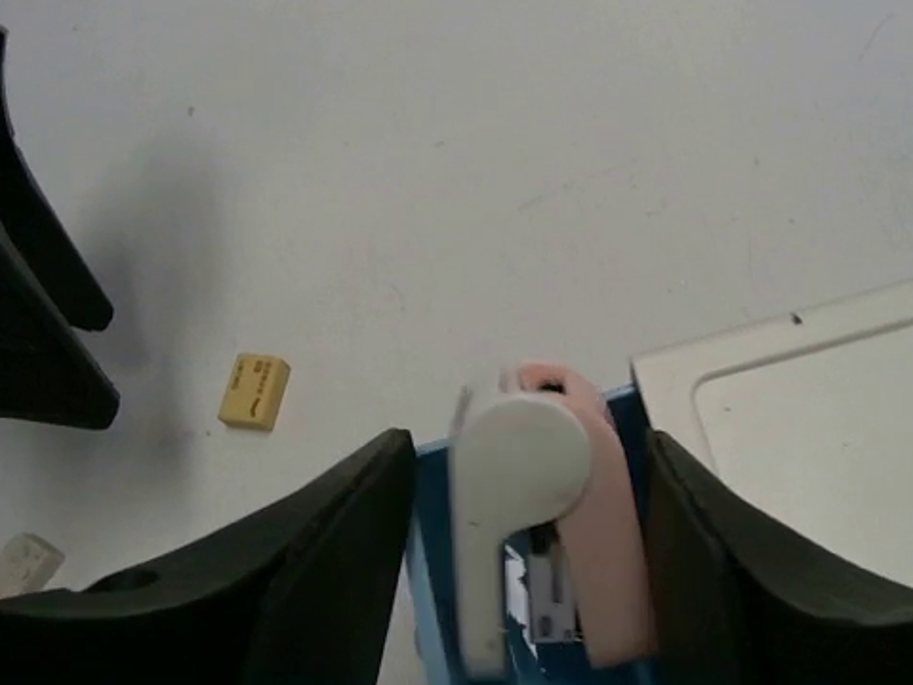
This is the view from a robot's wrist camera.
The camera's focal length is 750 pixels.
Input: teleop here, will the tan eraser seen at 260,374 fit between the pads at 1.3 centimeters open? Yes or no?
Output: no
